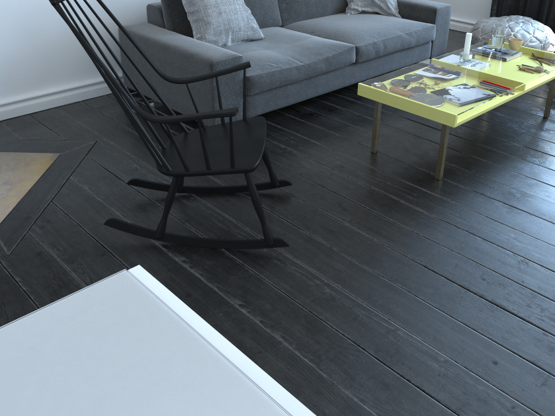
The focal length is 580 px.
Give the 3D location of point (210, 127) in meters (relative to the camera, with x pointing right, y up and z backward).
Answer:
(-0.30, 0.36, -2.64)

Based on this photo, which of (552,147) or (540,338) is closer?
(540,338)

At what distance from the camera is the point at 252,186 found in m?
2.30

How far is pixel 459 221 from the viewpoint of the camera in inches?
103

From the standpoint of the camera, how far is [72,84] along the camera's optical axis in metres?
3.82

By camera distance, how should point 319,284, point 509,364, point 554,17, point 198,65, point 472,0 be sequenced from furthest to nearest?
point 472,0
point 554,17
point 198,65
point 319,284
point 509,364

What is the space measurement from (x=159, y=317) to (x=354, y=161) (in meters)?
7.66

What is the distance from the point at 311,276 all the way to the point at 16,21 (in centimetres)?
245

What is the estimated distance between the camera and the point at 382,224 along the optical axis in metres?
2.60

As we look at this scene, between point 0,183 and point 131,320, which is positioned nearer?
point 0,183

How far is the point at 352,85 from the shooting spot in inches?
165

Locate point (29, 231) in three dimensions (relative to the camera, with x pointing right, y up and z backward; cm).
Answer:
(-106, -10, -256)

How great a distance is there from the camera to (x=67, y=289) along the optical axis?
223 cm

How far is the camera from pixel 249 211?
2.70 m

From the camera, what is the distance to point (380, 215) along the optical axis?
8.75ft

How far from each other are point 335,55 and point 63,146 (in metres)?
1.74

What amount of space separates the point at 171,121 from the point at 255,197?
0.44 m

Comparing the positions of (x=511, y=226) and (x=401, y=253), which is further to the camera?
(x=511, y=226)

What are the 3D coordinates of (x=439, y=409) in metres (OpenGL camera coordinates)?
(0.48, -0.59, -1.76)

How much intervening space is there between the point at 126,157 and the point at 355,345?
1.77 m

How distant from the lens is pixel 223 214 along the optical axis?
2.68 m

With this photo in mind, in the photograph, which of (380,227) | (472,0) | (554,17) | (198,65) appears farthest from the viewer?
(472,0)

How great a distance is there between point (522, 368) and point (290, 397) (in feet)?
4.24
